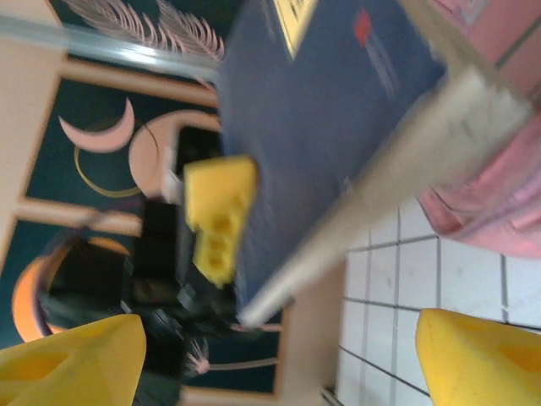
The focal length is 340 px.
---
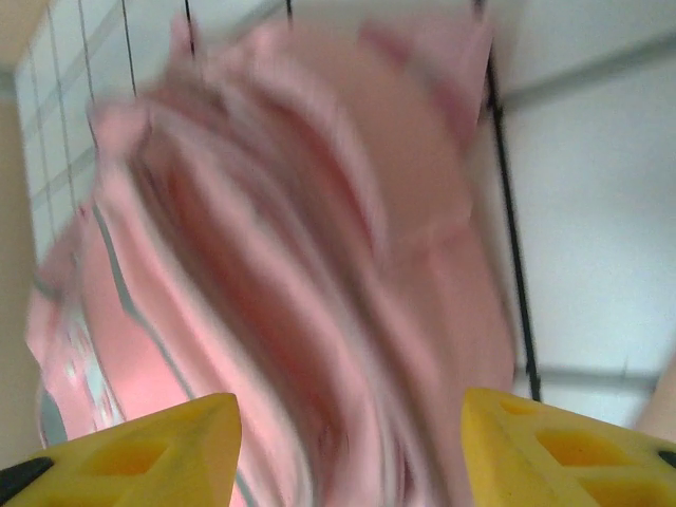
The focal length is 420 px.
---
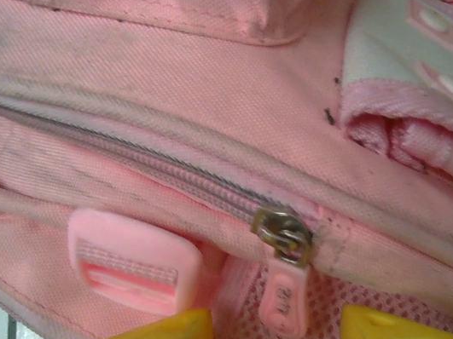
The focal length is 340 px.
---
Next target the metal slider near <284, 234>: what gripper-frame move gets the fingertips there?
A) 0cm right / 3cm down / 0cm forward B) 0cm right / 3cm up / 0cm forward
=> B
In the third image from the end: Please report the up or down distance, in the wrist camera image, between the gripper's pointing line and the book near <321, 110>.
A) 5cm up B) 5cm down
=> A
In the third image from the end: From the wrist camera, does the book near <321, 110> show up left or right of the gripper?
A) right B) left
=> A
